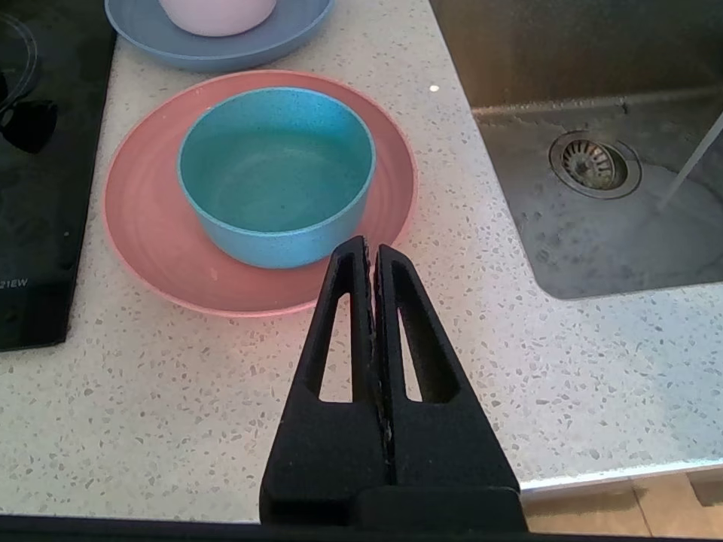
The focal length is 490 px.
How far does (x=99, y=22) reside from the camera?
16.35 inches

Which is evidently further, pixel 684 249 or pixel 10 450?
pixel 684 249

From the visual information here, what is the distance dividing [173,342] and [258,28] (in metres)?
0.27

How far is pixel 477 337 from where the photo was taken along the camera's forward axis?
29.3 cm

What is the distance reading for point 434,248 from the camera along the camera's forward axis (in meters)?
0.32

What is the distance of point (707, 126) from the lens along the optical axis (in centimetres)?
68.3

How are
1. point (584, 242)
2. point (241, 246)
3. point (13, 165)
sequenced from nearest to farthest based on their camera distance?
1. point (241, 246)
2. point (13, 165)
3. point (584, 242)

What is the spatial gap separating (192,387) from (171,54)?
24.6 cm

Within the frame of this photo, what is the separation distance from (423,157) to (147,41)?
23.9cm

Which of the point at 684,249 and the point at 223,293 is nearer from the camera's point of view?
the point at 223,293

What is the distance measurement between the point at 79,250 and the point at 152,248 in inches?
2.72

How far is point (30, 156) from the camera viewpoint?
336mm

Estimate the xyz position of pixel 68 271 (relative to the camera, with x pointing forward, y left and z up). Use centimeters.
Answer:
(29.1, 18.2, 0.0)

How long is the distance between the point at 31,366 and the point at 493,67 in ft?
1.88

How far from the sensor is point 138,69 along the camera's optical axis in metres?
0.38

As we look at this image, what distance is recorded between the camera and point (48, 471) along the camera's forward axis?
241 mm

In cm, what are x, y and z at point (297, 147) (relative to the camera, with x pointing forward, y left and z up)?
(30.9, 4.1, 7.8)

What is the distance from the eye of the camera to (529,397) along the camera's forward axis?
0.899 feet

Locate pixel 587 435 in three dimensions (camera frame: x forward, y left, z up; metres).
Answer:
(0.263, -0.116, -0.085)

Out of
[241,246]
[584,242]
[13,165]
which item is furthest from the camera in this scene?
[584,242]

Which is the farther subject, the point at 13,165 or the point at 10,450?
the point at 13,165

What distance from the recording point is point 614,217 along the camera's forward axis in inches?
23.70

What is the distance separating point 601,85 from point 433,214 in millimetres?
477
